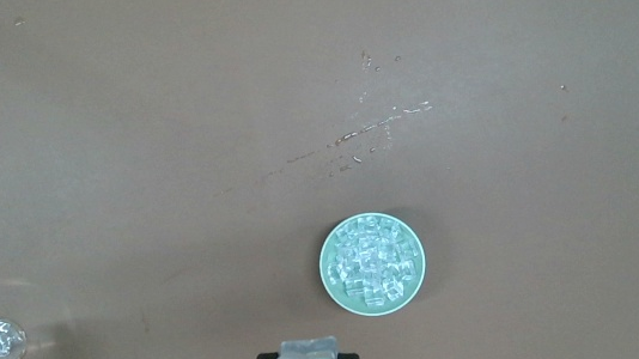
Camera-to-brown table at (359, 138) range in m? 0.624
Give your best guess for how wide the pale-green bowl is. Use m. 0.135
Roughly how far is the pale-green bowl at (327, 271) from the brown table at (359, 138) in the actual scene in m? 0.182
